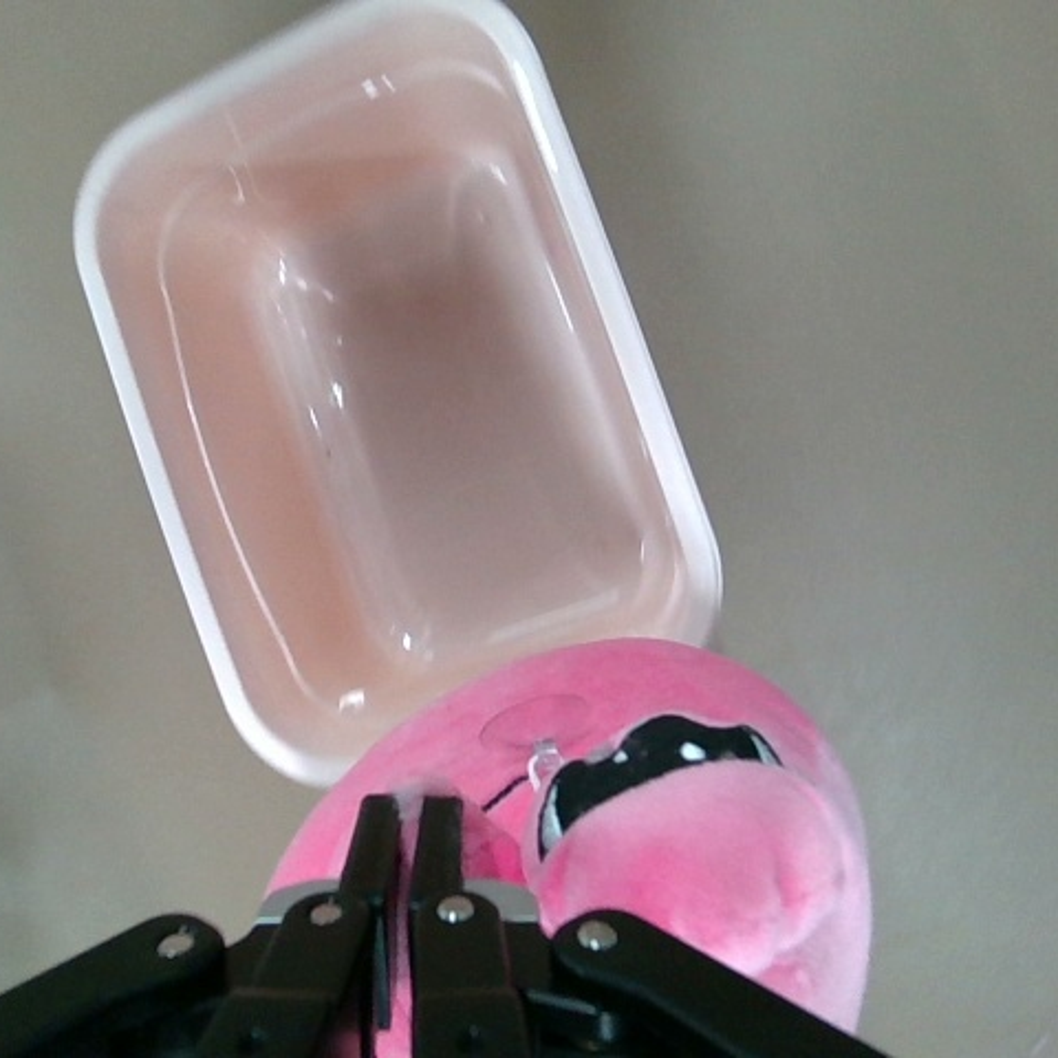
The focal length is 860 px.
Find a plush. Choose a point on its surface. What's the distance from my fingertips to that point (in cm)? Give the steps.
Where the fingertips would meet: at (411, 843), depth: about 16.4 cm
Plush: at (635, 776), depth: about 15.3 cm
Forward = object depth - fingertip depth = 15.3 - 16.4 = -1.1 cm
Right of the fingertips: about 4.1 cm
Down from the fingertips: about -1.6 cm
Total distance = sqrt(forward^2 + right^2 + down^2) = sqrt((-1.1)^2 + 4.1^2 + (-1.6)^2) = 4.5 cm
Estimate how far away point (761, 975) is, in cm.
14.1
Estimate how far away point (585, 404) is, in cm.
49.1
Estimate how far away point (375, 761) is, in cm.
16.3
